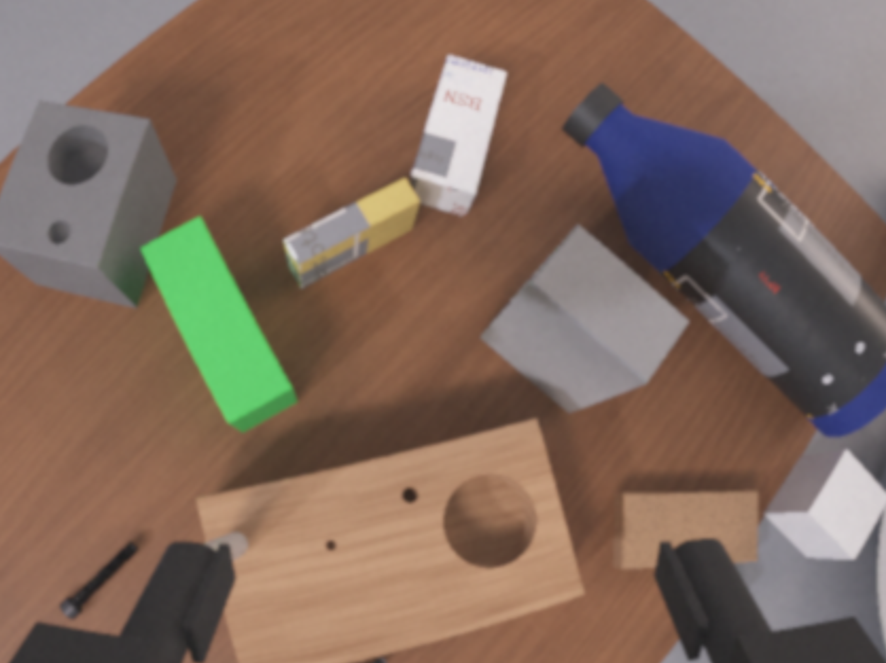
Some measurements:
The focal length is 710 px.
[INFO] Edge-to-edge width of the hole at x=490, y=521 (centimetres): 3.6
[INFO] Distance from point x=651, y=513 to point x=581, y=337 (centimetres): 10.6
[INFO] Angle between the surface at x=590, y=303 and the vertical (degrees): 90
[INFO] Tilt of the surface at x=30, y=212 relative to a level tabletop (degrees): 0
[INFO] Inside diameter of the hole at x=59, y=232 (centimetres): 1.0
